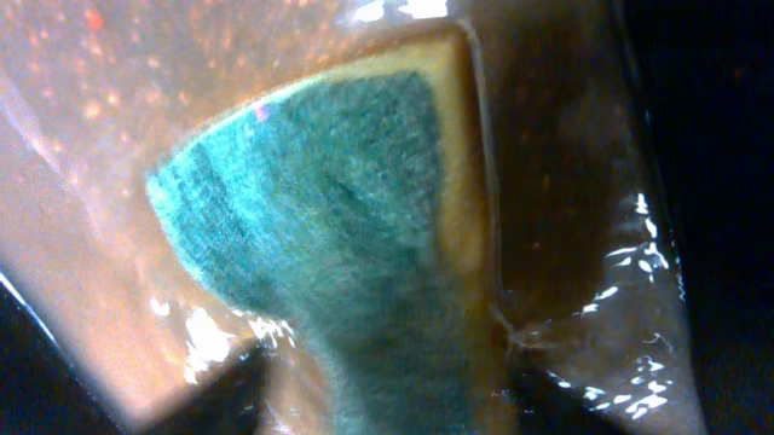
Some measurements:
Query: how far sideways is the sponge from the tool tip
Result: Left by 0.013 meters.
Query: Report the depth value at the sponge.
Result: Approximately 0.080 meters.
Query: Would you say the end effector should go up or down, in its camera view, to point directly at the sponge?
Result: Up.
